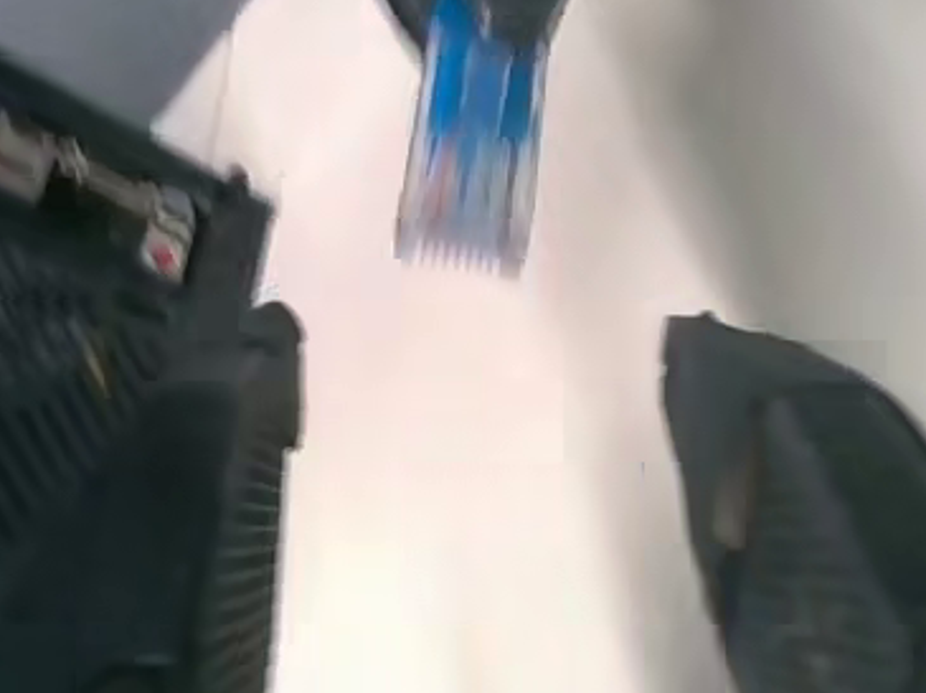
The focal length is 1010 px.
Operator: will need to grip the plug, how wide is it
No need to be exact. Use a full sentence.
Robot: The width of the plug is 1 centimeter.
